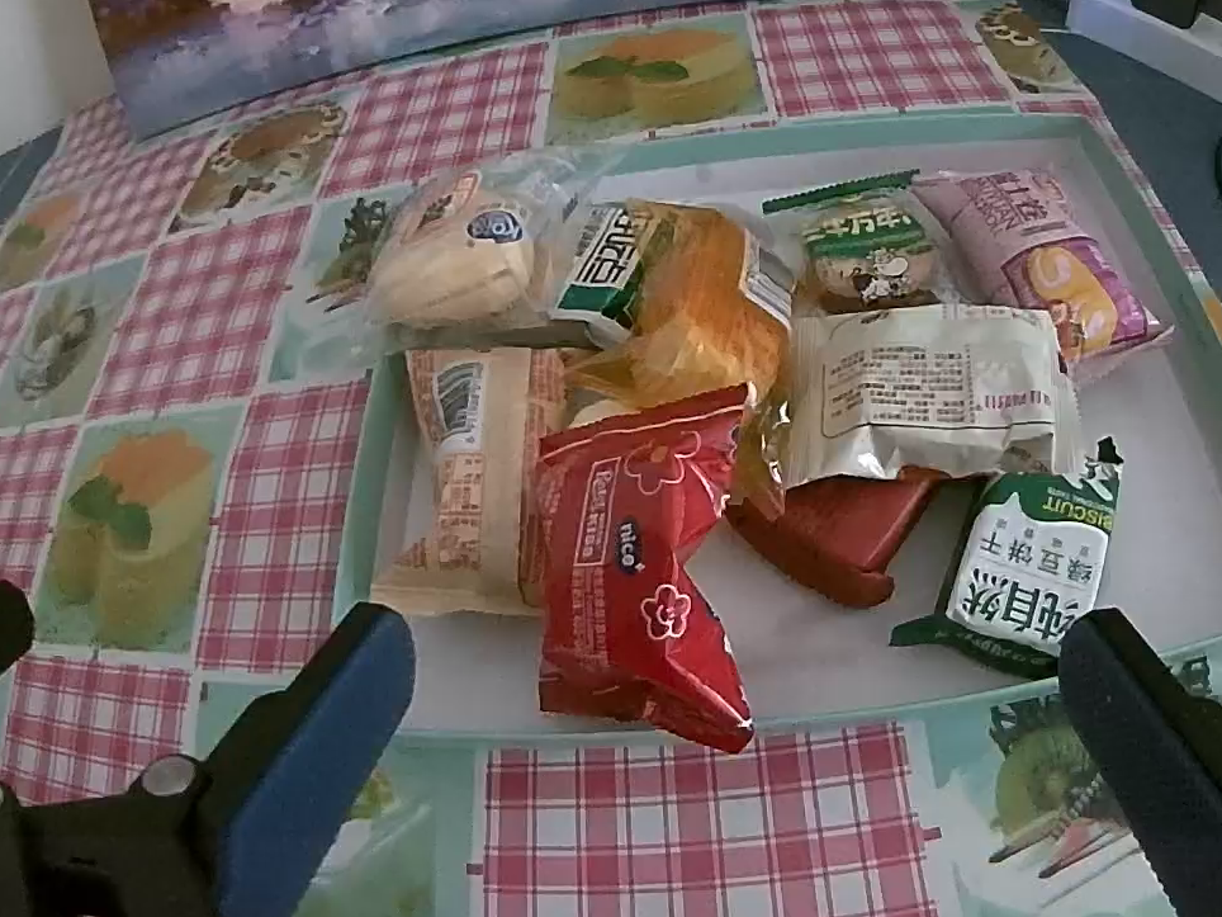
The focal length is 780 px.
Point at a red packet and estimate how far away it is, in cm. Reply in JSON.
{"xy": [628, 492], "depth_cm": 18.0}
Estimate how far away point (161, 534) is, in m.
0.257
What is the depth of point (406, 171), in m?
0.371
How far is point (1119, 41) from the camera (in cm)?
39.2
